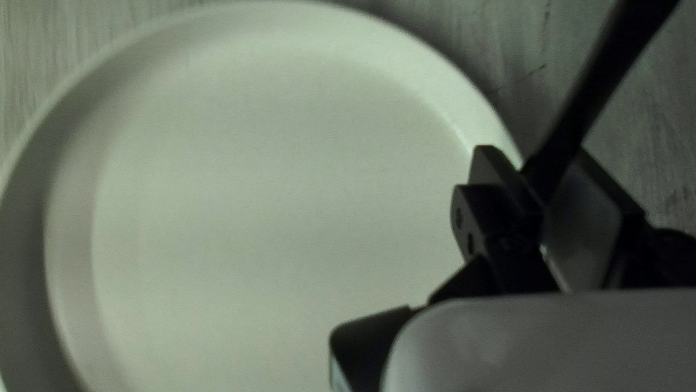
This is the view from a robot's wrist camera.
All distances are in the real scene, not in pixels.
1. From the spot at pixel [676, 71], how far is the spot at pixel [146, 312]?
0.316 m
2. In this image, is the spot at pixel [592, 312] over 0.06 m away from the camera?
yes
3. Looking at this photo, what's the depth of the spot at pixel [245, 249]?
0.252 m
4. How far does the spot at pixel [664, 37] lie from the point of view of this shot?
0.294 m
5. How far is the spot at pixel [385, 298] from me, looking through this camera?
0.262 m
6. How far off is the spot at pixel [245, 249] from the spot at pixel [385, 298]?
0.076 m
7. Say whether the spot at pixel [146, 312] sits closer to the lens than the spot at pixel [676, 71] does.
yes
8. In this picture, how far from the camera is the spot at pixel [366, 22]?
0.243 m
